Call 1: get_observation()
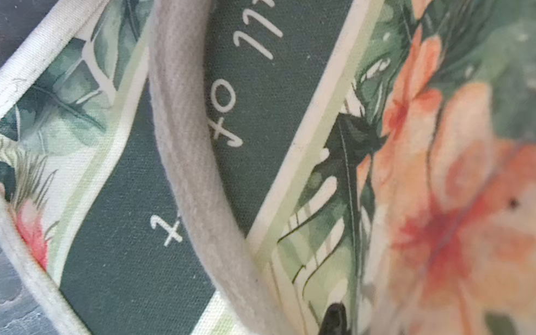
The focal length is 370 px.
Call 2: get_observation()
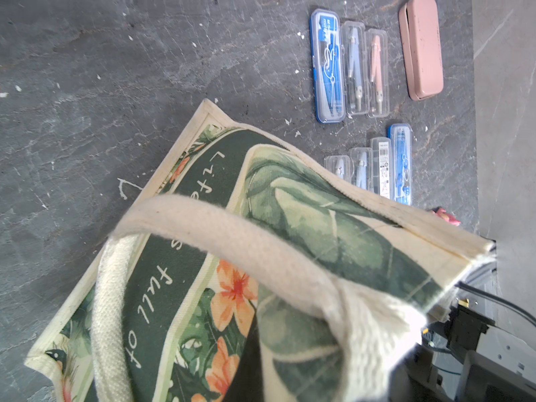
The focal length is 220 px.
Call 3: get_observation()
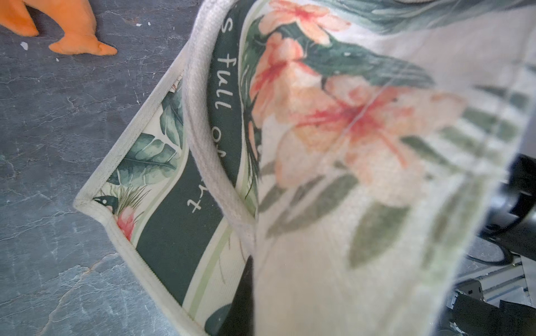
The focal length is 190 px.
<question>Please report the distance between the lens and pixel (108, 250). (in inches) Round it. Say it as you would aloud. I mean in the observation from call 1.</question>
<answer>Eight inches</answer>
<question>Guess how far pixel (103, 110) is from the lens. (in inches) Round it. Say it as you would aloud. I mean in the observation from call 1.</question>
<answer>Eight inches</answer>
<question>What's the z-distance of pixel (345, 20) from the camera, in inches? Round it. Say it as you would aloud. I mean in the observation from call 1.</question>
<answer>Five inches</answer>
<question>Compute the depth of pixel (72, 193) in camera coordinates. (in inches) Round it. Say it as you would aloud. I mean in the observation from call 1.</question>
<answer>Eight inches</answer>
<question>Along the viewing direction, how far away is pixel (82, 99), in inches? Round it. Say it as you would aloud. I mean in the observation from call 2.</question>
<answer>Ten inches</answer>
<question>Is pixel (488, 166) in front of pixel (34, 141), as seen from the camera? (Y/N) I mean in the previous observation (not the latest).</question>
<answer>N</answer>
